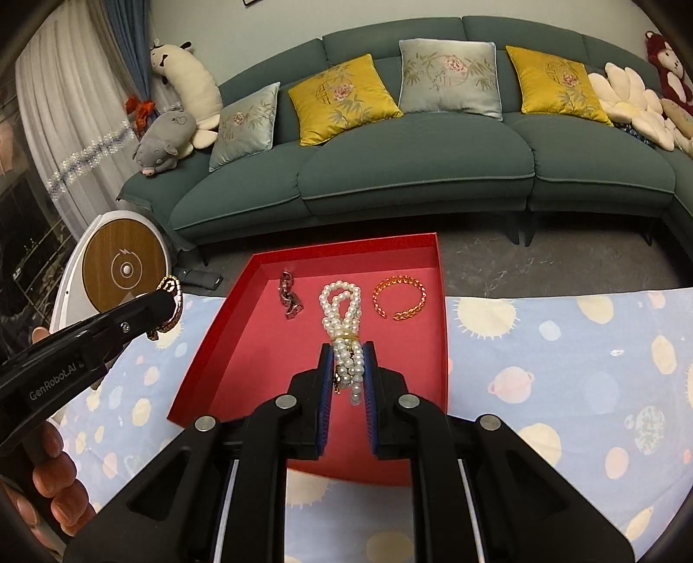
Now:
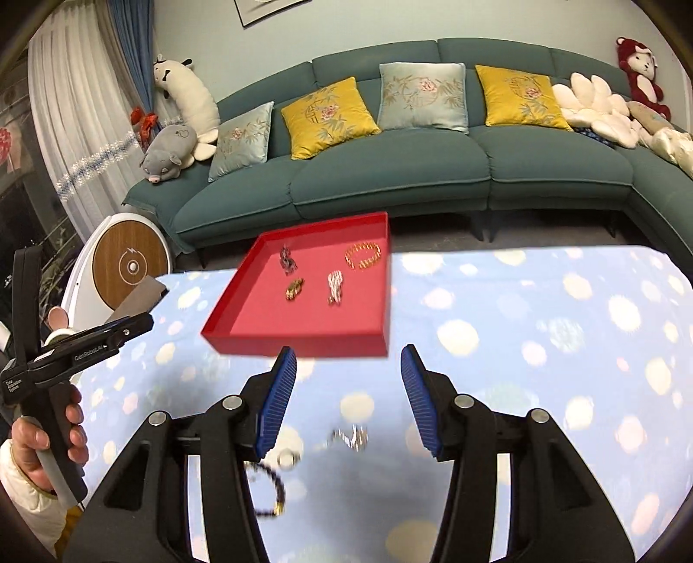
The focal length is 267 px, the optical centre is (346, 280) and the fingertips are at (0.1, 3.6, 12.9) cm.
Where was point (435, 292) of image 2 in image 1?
[508, 372]
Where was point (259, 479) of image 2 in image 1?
out of view
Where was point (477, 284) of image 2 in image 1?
[561, 356]
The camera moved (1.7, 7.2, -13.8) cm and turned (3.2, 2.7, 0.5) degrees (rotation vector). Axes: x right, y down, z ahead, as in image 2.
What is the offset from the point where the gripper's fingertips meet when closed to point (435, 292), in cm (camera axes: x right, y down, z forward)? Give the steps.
Match in image 1: (508, 372)
Lens distortion: too large to triangulate
Depth ≈ 32.7 cm
Right of the camera ≈ 11.2 cm
Down from the camera ≈ 1.5 cm
Offset = (right, down, depth) - fingertips = (11.2, 1.5, 32.7) - (0.1, 3.6, 12.9) = (11.1, -2.1, 19.8) cm
Between the fingers? no
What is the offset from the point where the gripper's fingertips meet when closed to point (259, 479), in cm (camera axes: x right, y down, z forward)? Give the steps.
Match in image 1: out of view, so can't triangulate
Depth ≈ 19.8 cm
Right of the camera ≈ -8.6 cm
Down from the camera ≈ 19.6 cm
Offset = (right, down, depth) - fingertips = (-8.6, 19.6, 19.8) - (0.1, 3.6, 12.9) = (-8.7, 16.0, 6.9) cm
Between the fingers? no
